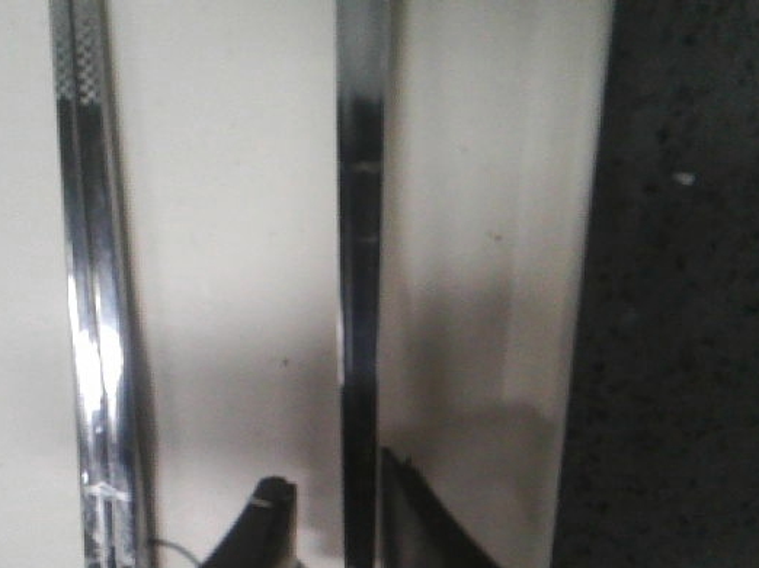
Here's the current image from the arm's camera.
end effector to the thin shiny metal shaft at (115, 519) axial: 2 centimeters
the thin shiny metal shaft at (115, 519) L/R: left
